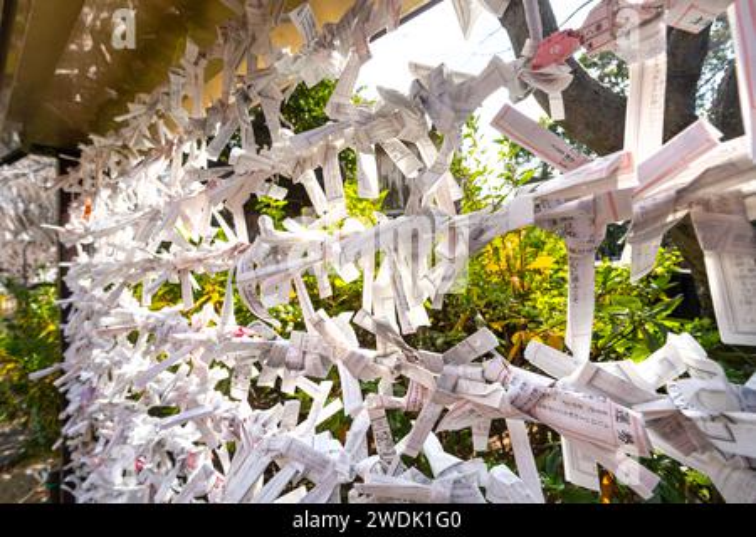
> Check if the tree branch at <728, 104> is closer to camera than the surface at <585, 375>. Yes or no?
no
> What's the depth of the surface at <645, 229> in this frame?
about 62.6 cm
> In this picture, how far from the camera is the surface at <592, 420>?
about 68.4 cm
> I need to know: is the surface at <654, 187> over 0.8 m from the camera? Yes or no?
no
